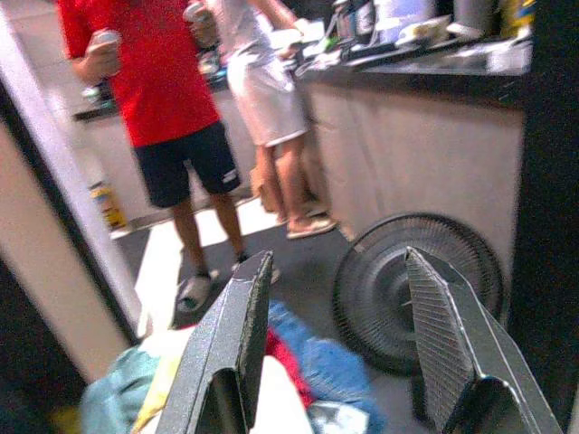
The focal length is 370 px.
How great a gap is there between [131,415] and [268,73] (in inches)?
58.90

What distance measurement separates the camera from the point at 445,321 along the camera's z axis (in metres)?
0.080

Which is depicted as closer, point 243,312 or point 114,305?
point 243,312

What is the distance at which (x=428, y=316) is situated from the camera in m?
0.089

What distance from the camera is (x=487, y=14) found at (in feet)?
3.573

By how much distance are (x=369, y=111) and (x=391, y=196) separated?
28.5cm

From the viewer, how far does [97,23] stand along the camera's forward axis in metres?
1.131

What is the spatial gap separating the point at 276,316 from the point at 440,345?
463 millimetres

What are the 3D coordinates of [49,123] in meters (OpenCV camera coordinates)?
(-0.723, -0.288, 1.096)

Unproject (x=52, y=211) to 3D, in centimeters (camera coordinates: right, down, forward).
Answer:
(-66.5, -2.4, 102.2)

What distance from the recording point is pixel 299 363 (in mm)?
445

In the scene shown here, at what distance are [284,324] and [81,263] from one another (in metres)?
0.840

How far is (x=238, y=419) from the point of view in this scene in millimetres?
74

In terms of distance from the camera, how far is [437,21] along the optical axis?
54.52 inches

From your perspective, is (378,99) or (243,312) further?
(378,99)

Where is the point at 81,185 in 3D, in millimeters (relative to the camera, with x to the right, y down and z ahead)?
(-680, -110, 1193)

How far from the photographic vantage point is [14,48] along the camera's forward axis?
1.022 m

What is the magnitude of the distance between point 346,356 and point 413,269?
408 millimetres

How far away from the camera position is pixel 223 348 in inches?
2.86

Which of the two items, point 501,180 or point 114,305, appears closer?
point 501,180

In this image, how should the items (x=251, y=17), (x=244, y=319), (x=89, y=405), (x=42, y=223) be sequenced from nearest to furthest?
(x=244, y=319) → (x=89, y=405) → (x=42, y=223) → (x=251, y=17)

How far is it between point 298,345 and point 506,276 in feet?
1.587

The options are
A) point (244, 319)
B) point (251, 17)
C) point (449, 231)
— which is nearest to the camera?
point (244, 319)
